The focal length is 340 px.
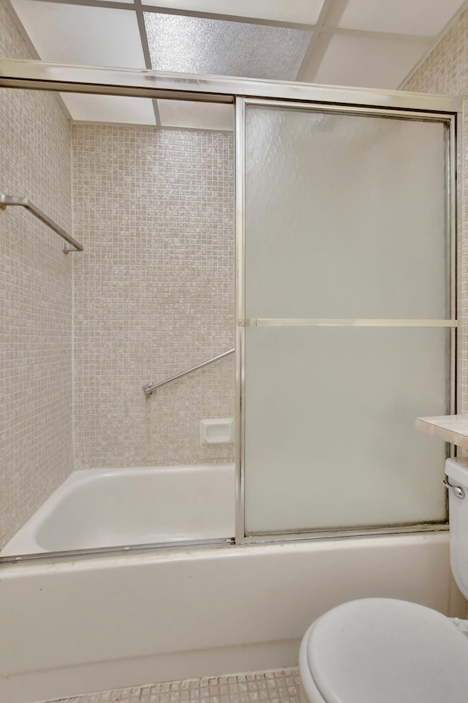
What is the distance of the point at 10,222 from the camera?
1.26 m

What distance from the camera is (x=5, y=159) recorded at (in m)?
1.25

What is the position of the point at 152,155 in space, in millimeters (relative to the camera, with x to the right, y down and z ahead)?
(-471, -1130, 1994)

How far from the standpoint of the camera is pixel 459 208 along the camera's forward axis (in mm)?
1315

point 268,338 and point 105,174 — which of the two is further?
point 105,174

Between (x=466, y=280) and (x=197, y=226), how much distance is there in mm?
1407

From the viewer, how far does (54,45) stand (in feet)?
4.65

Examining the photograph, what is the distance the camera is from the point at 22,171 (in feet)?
4.52

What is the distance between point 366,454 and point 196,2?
1731 millimetres

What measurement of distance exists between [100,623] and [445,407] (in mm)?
1436

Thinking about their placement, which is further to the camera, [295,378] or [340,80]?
[340,80]

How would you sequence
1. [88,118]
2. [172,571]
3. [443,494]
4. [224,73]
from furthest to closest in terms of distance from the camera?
[88,118]
[224,73]
[443,494]
[172,571]

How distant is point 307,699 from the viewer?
732mm

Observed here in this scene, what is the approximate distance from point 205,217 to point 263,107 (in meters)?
0.89

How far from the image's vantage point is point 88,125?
1.94m

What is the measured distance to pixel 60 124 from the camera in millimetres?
1783

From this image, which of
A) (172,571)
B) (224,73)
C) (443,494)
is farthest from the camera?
(224,73)

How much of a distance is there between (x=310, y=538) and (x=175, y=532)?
3.18 ft

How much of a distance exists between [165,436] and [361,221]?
5.06ft

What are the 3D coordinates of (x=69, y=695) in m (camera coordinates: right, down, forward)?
(-0.53, 1.12, 1.10)

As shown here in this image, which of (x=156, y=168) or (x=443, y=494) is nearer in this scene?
(x=443, y=494)

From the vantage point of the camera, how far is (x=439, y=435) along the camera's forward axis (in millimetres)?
988

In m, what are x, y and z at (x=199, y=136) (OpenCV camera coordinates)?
(-0.21, -1.27, 2.04)
